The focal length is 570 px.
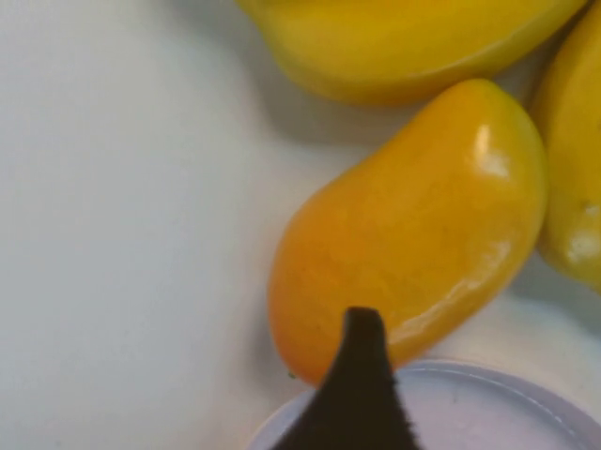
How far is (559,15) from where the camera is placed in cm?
17.8

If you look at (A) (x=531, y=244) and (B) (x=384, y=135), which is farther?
(B) (x=384, y=135)

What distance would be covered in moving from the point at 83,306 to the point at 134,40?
0.120 meters

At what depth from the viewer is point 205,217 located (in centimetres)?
24.2

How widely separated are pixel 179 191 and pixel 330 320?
0.091 m

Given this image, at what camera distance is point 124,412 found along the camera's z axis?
27.3cm

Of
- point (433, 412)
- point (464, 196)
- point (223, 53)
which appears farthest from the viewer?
point (433, 412)

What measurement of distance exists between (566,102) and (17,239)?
228 millimetres

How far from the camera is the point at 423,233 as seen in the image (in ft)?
0.588

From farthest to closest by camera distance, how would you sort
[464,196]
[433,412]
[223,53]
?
[433,412], [223,53], [464,196]

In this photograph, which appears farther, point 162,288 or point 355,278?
point 162,288

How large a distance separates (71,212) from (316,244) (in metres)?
0.119

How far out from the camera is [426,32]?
18.1cm

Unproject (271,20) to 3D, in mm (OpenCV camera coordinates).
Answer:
(-9, -73, 196)

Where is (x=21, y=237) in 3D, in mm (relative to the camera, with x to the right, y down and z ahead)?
(-123, 2, 255)

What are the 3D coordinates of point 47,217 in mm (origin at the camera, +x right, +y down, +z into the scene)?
(-110, -6, 251)

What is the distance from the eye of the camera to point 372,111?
222 mm

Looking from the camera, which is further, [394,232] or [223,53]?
[223,53]

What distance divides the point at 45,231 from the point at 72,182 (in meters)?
0.027

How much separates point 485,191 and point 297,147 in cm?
8.2

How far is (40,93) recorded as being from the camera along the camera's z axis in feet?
0.775

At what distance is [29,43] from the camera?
23.1 cm

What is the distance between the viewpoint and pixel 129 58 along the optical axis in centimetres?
22.8
